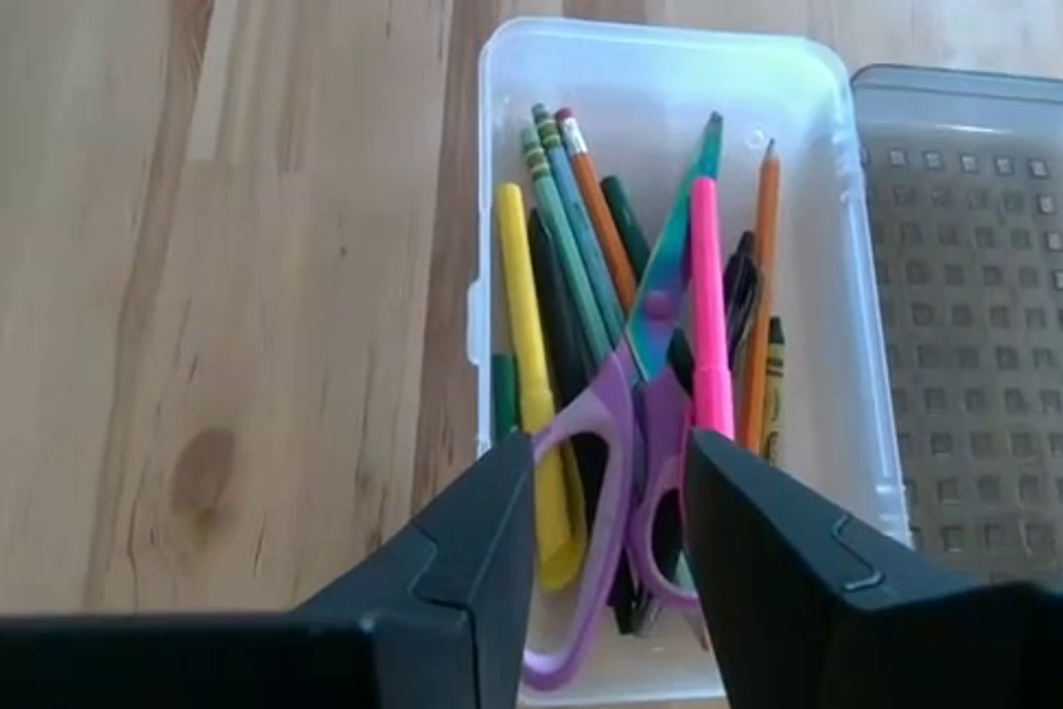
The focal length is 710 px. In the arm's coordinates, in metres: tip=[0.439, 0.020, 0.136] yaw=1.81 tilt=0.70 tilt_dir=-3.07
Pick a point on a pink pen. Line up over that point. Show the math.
Pink pen: at (711, 294)
Spot straight below the gripper: (513, 518)
Gap right in the picture ≈ 0.060 m
Gap up in the picture ≈ 0.070 m
Picture right, in the arm's axes = (cos(yaw), sin(yaw)) = (cos(1.81), sin(1.81)) = (-0.237, 0.972)
Picture up, in the arm's axes = (-sin(yaw), cos(yaw)) = (-0.972, -0.237)
Move = gap right × picture right + gap up × picture up = 0.060 × (-0.237, 0.972) + 0.070 × (-0.972, -0.237) = (-0.082, 0.042) m
New position = tip + move = (0.439, 0.020) + (-0.082, 0.042) = (0.357, 0.062) m
Distance to move = √((-0.082)² + 0.042²) = 0.092 m
Lined up already (within 0.02 m)? 0.092 ≥ 0.02, so no
